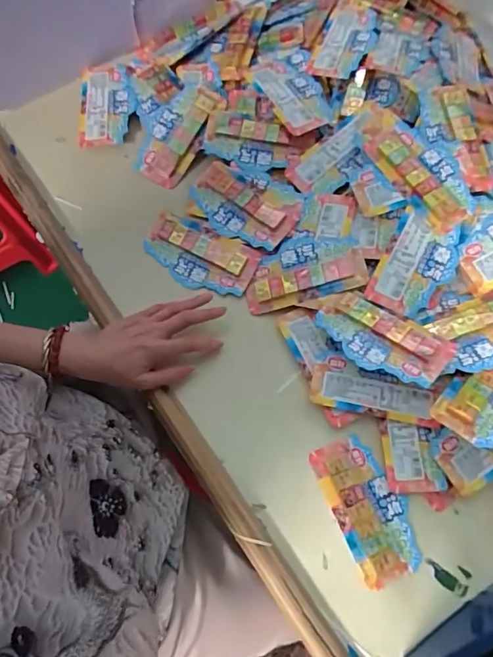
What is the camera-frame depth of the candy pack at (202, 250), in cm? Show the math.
Opposite edges: (151, 233), (250, 282)
Physical size parallel to the image plane ≈ 14.1 cm
Size in the image = √((250 - 151)² + (282 - 233)²) = 110 px
Focal length ≈ 480 px
Depth = focal length · physical size / size in the image = 480 · 14.1 / 110 = 61.5 cm
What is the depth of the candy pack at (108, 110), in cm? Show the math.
Opposite edges: (108, 65), (108, 145)
Physical size parallel to the image plane ≈ 11.4 cm
Size in the image = 145 - 65 = 80 px
Depth = focal length · physical size / size in the image = 480 · 11.4 / 80 = 68.4 cm
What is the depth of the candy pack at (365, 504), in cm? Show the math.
Opposite edges: (338, 441), (401, 575)
Physical size parallel to the image plane ≈ 15.7 cm
Size in the image = √((401 - 338)² + (575 - 441)²) = 148 px
Depth = focal length · physical size / size in the image = 480 · 15.7 / 148 = 50.9 cm
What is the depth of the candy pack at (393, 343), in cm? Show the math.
Opposite edges: (320, 301), (446, 367)
Physical size parallel to the image plane ≈ 15.5 cm
Size in the image = √((446 - 320)² + (367 - 301)²) = 142 px
Depth = focal length · physical size / size in the image = 480 · 15.5 / 142 = 52.4 cm
